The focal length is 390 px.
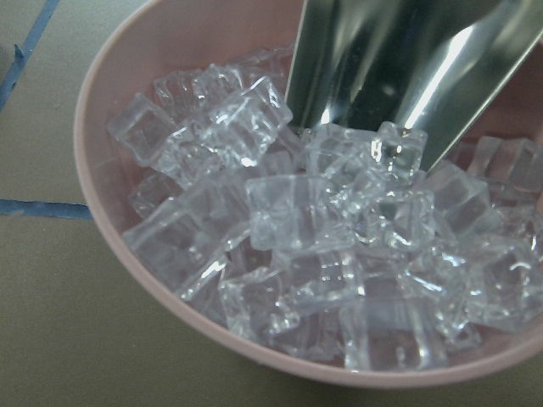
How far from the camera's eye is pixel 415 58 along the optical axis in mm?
175

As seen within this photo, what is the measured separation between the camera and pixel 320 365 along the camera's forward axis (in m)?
0.106

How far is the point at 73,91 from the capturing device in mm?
278

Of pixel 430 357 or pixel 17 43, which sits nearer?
pixel 430 357

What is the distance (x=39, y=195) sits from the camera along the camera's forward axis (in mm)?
235

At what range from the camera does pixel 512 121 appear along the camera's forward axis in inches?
7.43

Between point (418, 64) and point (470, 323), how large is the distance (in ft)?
0.365

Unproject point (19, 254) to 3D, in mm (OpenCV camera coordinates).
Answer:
(-139, 27, 217)

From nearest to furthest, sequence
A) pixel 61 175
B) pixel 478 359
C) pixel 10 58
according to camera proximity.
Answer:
pixel 478 359 → pixel 61 175 → pixel 10 58

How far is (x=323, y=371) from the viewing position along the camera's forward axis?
0.104 m

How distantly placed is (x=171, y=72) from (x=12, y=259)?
0.440 ft

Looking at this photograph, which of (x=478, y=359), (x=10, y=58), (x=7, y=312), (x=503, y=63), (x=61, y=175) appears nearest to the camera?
(x=478, y=359)

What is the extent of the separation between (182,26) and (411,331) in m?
0.175

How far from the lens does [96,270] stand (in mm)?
214

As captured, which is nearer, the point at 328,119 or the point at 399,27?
the point at 399,27

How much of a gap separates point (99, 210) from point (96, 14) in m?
0.267

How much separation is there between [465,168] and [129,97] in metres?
0.160

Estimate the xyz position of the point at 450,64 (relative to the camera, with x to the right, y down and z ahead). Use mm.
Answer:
(78, -62, 172)

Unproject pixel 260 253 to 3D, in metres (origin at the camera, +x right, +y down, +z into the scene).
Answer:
(-0.004, 0.018, 0.151)

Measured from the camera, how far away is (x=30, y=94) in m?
0.275

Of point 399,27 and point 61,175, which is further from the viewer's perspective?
point 61,175

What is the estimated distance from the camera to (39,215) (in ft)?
0.750

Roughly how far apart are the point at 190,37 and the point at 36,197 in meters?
0.131
